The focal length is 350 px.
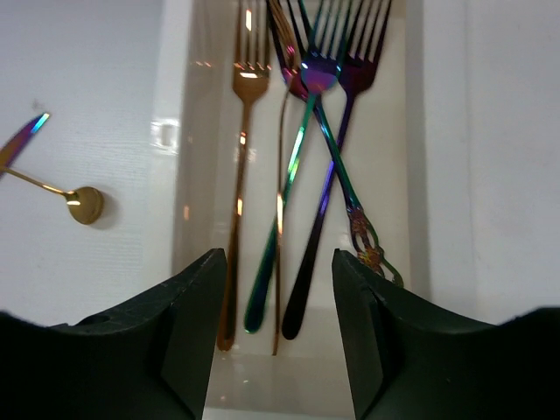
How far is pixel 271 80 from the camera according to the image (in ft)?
0.719

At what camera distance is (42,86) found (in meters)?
0.388

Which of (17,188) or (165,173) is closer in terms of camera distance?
(165,173)

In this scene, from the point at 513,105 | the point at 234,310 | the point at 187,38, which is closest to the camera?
the point at 513,105

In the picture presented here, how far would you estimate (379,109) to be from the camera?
0.213m

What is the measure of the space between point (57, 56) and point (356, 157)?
37.8 centimetres

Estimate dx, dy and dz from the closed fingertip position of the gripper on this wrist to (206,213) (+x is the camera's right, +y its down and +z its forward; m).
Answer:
(-0.039, -0.018, 0.044)

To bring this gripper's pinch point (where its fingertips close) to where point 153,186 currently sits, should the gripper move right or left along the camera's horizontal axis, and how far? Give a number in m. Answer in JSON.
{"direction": "left", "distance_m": 0.055}

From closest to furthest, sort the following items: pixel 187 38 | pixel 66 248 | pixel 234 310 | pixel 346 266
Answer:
pixel 346 266, pixel 187 38, pixel 234 310, pixel 66 248

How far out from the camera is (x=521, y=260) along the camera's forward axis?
131 mm

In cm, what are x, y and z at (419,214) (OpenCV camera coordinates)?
(5.5, 0.2, 13.2)

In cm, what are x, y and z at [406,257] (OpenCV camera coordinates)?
(7.6, 2.9, 20.2)

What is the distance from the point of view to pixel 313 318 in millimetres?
205

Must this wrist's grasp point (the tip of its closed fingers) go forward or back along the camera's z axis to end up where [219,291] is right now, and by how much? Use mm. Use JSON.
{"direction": "back", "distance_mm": 39}

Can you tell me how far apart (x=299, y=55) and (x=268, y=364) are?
185mm

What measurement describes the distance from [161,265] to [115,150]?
0.278 metres

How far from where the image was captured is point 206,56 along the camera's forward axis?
0.184 meters

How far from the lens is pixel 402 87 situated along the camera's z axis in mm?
211

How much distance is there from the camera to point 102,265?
1.210 feet

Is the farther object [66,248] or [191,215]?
[66,248]

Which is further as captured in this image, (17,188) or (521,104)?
(17,188)

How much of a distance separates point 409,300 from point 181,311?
0.057 m

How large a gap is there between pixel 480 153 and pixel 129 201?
1.117 ft

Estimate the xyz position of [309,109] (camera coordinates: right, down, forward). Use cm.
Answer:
(2.0, -6.1, 21.4)

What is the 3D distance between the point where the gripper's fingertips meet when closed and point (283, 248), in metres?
0.061

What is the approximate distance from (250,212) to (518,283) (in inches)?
5.46

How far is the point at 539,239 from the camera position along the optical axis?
0.433 ft
